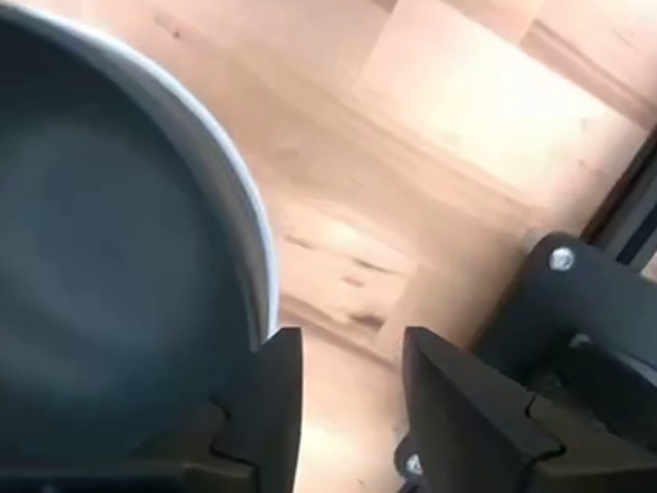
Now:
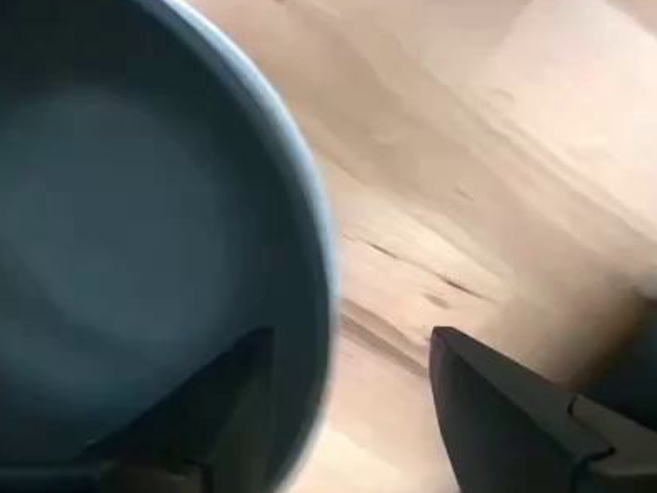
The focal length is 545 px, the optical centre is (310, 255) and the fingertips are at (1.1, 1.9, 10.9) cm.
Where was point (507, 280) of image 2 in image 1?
[409, 254]
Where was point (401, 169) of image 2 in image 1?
[301, 168]
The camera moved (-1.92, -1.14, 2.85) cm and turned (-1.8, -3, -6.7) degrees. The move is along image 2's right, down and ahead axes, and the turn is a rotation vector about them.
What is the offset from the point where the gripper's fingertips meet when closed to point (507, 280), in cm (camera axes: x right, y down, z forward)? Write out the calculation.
In image 1: (409, 254)
Lens distortion: small
Corrected for the turn = (409, 254) rotated by (1.8, 3, 6.7) degrees = (439, 250)
Disparity in x = 439 - 507 = -68 px
Pixels from centre = 439 - 310 = 129 px
Depth = (focal length × move right - pixels from centre × move ahead) / disparity = (545 × (-1.92) - 129 × 2.85) / (-68) = (-1046.4 - 367.65) / (-68) = -1414.05 / (-68) = 20.8 cm
Right of the camera = (x - centre x) × depth / focal length = (507 - 310) × 20.8 / 545 = 7.5 cm
Down from the camera = (y - centre y) × depth / focal length = (280 - 255) × 20.8 / 545 = 1.0 cm
Offset = (right, down, depth) - fingertips = (7.5, 1.0, 20.8) - (1.1, 1.9, 10.9) = (6.4, -0.9, 9.9) cm
If I closed now, would that point be between the fingertips? no
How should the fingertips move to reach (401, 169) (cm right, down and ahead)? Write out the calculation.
In image 1: (301, 168)
Lens distortion: small
Corrected for the turn = (301, 168) rotated by (1.8, 3, 6.7) degrees = (341, 151)
Disparity in x = 341 - 401 = -60 px
Pixels from centre = 341 - 310 = 31 px
Depth = (focal length × move right - pixels from centre × move ahead) / disparity = (545 × (-1.92) - 31 × 2.85) / (-60) = (-1046.4 - 88.35) / (-60) = -1134.75 / (-60) = 18.9 cm
Right of the camera = (x - centre x) × depth / focal length = (401 - 310) × 18.9 / 545 = 3.2 cm
Down from the camera = (y - centre y) × depth / focal length = (169 - 255) × 18.9 / 545 = -3.0 cm
Offset = (right, down, depth) - fingertips = (3.2, -3.0, 18.9) - (1.1, 1.9, 10.9) = (2.1, -4.9, 8.0) cm
If I closed now, would that point be between the fingertips? no
